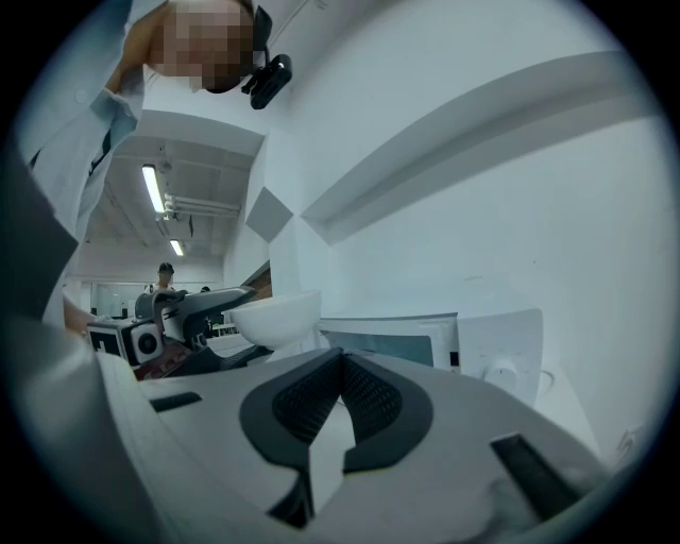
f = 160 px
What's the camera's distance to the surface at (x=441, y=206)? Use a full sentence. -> The surface at (x=441, y=206) appears at a camera distance of 43.0 centimeters.
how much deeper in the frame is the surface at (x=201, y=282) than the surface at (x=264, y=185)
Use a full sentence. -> The depth gap between the surface at (x=264, y=185) and the farther surface at (x=201, y=282) is 313.8 centimeters.
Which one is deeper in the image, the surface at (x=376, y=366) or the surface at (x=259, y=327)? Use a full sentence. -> In terms of distance to the camera, between the surface at (x=259, y=327) and the surface at (x=376, y=366) the larger belongs to the surface at (x=259, y=327).
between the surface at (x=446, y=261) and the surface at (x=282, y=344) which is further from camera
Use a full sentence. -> Of the surface at (x=446, y=261) and the surface at (x=282, y=344), the one farther from the camera is the surface at (x=446, y=261).
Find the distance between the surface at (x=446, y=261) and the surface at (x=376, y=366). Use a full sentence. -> The segment joining the surface at (x=446, y=261) and the surface at (x=376, y=366) has a length of 45.8 centimeters.
